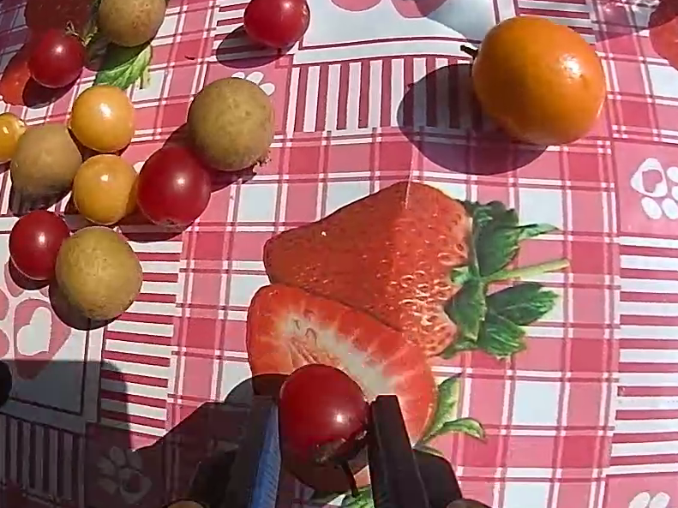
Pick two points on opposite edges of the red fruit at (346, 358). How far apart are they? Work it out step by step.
Real size ≈ 5.6 cm
Edges: (247, 318), (435, 395)
Size in the image = √((435 − 247)² + (395 − 318)²) = 203 px
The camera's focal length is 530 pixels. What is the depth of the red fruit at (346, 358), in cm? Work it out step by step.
Depth = focal length × real size ÷ size in the image = 530 × 5.6 ÷ 203 = 14.6 cm
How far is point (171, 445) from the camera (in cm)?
14.8
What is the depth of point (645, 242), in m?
0.127
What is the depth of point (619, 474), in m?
0.119
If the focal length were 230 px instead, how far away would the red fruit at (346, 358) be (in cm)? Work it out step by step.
Depth = focal length × real size ÷ size in the image = 230 × 5.6 ÷ 203 = 6.3 cm
